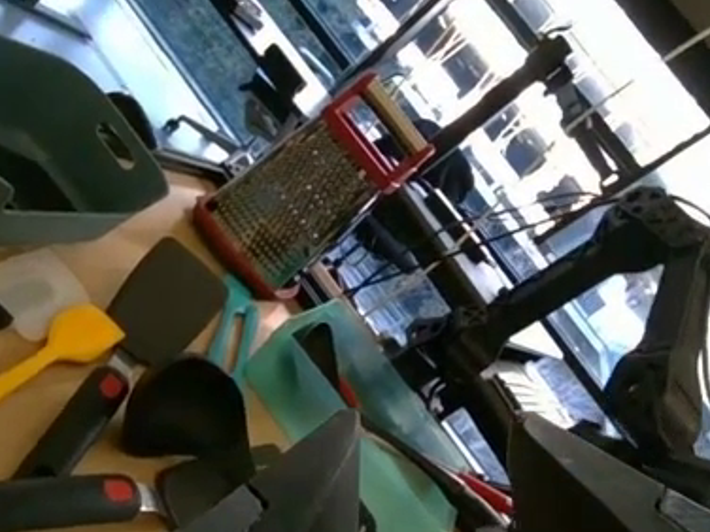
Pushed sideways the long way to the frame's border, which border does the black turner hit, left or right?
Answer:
right
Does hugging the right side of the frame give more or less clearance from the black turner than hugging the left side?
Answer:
more
